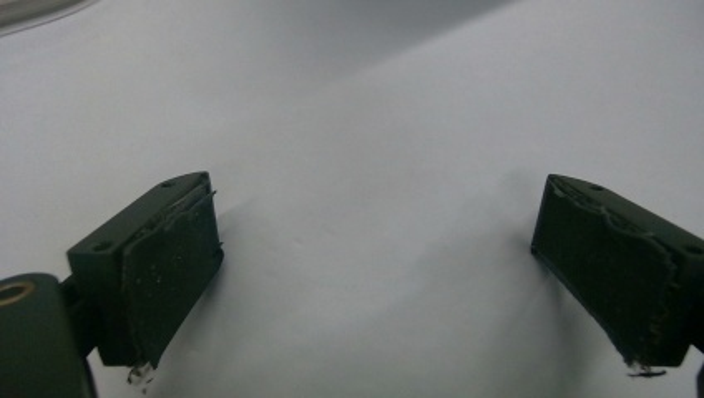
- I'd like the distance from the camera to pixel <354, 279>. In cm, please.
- Depth: 9.4 centimetres.
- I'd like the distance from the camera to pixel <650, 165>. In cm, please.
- Depth: 11.1 centimetres.
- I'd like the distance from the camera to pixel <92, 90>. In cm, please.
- Depth: 12.0 centimetres.
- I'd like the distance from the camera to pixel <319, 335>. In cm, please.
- Depth: 8.8 centimetres.
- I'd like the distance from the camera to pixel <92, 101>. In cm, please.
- Depth: 11.8 centimetres.
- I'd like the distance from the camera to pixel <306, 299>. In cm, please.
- Depth: 9.2 centimetres.
